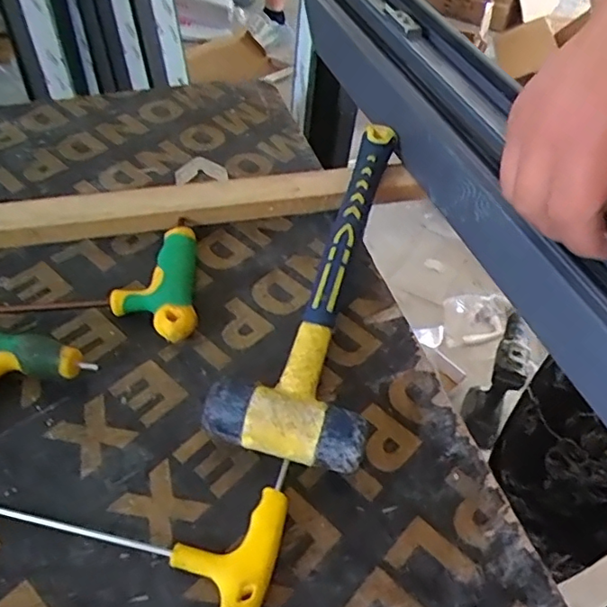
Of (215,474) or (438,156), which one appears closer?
(215,474)

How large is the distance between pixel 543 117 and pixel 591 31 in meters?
0.050

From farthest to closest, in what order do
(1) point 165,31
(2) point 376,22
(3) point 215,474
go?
(1) point 165,31 > (2) point 376,22 > (3) point 215,474

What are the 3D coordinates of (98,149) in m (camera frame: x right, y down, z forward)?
(-0.158, -0.119, 0.435)

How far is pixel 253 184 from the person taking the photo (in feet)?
1.276

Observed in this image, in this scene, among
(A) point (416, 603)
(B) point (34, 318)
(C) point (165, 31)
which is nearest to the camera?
(A) point (416, 603)

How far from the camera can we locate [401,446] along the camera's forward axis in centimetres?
28.9

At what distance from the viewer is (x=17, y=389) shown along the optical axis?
0.956 ft

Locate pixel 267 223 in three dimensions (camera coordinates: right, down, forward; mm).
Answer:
(-25, -56, 395)

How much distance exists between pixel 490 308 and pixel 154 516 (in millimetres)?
1309

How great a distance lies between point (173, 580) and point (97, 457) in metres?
0.070

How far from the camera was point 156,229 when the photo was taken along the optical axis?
376mm

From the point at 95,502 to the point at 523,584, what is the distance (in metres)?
0.196

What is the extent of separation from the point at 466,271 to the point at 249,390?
1.387 metres

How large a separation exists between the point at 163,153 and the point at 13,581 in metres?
0.306

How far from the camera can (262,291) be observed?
35.1cm

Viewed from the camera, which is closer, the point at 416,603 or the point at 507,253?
the point at 416,603

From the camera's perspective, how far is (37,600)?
232mm

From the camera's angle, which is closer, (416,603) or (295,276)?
(416,603)

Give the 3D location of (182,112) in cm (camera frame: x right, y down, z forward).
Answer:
(-10.3, -16.3, 48.0)

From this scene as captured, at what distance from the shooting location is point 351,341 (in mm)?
330

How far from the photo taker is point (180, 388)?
0.990 ft

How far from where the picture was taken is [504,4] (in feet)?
8.186
